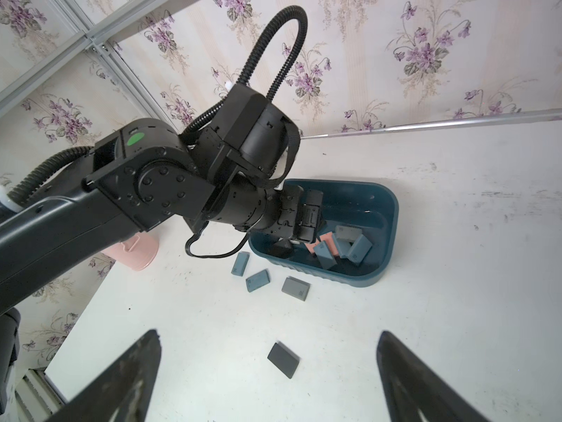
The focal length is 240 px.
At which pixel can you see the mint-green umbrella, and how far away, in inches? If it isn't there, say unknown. unknown
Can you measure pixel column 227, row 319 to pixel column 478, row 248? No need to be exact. roughly 17 inches
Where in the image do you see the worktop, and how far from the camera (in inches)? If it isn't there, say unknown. column 472, row 328, 13 inches
